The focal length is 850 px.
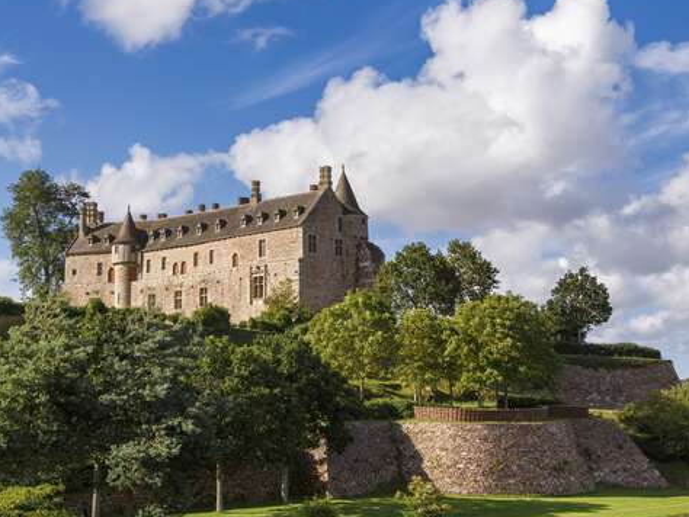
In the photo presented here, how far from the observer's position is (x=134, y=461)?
27.0m

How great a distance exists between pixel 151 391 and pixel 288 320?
134ft

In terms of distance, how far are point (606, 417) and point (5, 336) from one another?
1505 inches

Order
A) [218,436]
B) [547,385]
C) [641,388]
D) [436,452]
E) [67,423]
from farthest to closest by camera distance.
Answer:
[641,388]
[547,385]
[436,452]
[218,436]
[67,423]

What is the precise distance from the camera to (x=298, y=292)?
76.2 m

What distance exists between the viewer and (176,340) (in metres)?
35.4

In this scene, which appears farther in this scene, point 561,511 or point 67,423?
point 561,511

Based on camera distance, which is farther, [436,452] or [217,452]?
[436,452]

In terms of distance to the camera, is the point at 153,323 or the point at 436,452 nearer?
the point at 153,323

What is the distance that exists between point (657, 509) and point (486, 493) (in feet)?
26.8

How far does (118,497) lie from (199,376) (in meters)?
6.21

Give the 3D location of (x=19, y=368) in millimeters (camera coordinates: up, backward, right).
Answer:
(-3688, -28556, -10902)

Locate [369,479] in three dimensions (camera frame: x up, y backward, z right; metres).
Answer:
(-11.46, -43.79, 1.31)

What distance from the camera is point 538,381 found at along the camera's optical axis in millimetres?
50206

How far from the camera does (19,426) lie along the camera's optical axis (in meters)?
27.6

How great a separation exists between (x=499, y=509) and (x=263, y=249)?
45.2m

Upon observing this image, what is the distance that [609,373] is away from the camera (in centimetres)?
7061

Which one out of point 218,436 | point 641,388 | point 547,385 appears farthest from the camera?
point 641,388

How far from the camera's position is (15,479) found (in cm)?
2760

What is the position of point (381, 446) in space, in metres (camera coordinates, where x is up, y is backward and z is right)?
(-10.08, -45.40, 1.98)

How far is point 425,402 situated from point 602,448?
11343mm

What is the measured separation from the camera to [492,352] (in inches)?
1927

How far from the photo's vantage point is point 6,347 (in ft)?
96.3
